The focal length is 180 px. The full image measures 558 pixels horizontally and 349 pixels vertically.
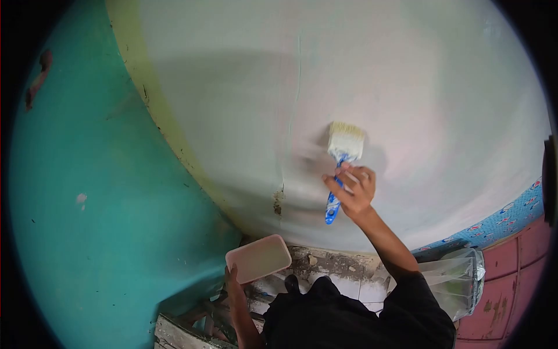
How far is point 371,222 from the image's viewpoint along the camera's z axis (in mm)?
345

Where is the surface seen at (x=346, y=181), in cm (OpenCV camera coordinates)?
(10.5, 0.1, 28.4)

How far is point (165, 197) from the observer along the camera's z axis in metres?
0.512

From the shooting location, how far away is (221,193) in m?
0.761

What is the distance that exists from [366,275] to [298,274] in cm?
62.3

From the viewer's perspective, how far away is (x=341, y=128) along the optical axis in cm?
30.0

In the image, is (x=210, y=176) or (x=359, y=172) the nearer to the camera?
(x=359, y=172)

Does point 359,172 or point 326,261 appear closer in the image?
point 359,172

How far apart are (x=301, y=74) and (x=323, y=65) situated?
0.038 m

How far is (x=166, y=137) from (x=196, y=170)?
0.613ft

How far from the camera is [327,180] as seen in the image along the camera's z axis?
0.312 meters

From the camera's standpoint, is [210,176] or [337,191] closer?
[337,191]

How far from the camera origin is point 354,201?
29.2 centimetres

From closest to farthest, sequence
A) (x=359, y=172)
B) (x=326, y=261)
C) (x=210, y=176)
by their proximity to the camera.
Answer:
(x=359, y=172)
(x=210, y=176)
(x=326, y=261)

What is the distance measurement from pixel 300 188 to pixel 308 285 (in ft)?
3.776

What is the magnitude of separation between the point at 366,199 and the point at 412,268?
24.1 centimetres

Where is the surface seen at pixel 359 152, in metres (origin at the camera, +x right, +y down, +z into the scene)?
(0.136, -0.051, 0.298)

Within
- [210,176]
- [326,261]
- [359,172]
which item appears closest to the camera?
[359,172]

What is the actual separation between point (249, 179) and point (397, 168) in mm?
446

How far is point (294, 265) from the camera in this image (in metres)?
1.390

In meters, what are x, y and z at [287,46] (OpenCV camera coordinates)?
(0.007, -0.189, 0.198)

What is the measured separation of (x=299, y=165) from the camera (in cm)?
44.6

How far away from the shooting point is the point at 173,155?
51.8 centimetres
